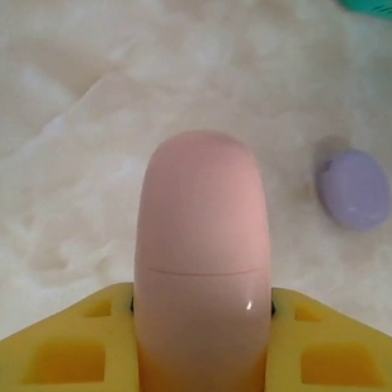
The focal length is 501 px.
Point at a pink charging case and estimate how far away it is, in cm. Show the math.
Location: (198, 222)
Edge pixels: (134, 278), (269, 278)
Size in pixels = 269 - 134 = 135 px
Physical size ≈ 2.1 cm
Depth = focal length * physical size / size in pixels = 501 * 2.1 / 135 = 7.8 cm
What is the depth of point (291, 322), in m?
0.078
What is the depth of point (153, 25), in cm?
26.9
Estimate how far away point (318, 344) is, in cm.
7.3
